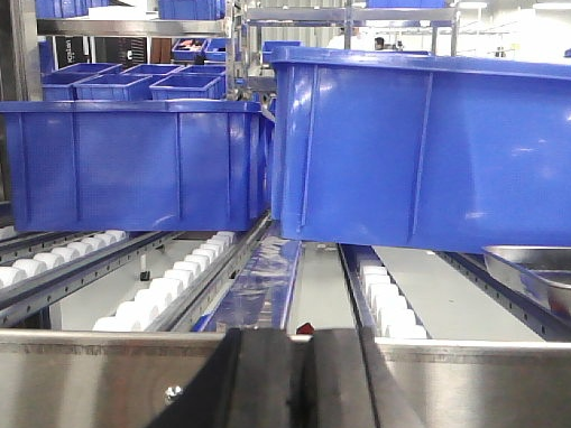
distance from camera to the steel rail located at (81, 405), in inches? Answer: 9.4 in.
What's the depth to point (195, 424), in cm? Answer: 7.7 cm.
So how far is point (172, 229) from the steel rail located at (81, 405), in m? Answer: 0.504 m.
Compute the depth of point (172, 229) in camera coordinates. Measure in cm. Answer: 73.5 cm.
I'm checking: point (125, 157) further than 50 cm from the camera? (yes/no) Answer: Yes.
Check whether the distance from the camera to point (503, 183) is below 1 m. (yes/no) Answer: Yes.
